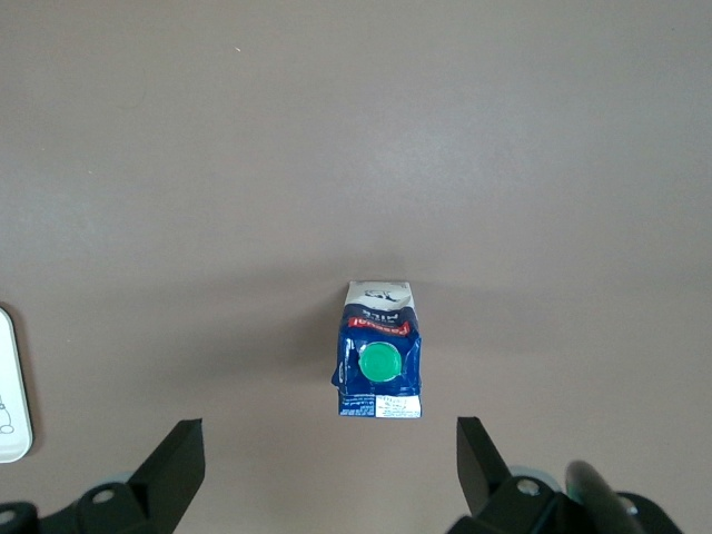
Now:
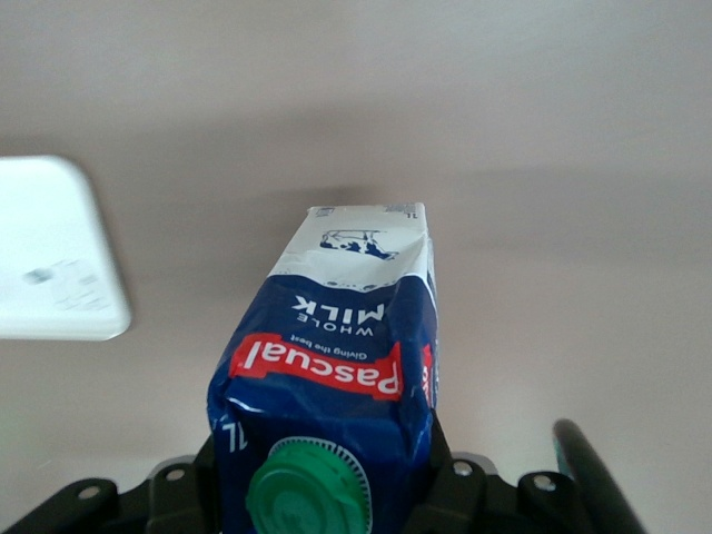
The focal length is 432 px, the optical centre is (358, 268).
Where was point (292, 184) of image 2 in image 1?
[176, 317]
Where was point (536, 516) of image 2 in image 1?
on the gripper
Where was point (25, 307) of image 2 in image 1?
out of view
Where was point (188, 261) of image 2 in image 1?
[91, 385]
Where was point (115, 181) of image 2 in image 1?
[35, 321]
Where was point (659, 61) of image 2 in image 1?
[415, 226]
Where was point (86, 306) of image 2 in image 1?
out of view
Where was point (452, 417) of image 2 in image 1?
[325, 518]
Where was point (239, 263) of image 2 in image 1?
[134, 383]
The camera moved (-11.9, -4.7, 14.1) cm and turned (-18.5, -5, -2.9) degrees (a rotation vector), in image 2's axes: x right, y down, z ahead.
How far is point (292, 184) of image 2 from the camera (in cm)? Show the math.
Same point in image 1: (176, 317)
Lens distortion: small
Corrected for the turn = (176, 317) rotated by (18.5, 5, 2.9) degrees = (218, 168)
Shift in x = 218 - 292 = -74 px
Pixels from centre = 218 - 358 = -140 px
Depth = (focal length × move right - pixels from centre × move ahead) / shift = (432 × (-11.9) - (-140) × 14.1) / (-74) = (-5140.8 - (-1974)) / (-74) = -3166.8 / (-74) = 42.8 cm
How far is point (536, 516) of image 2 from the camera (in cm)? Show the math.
Same point in image 1: it moves with the camera, so can't triangulate
Depth by eye ≈ 9.7 cm
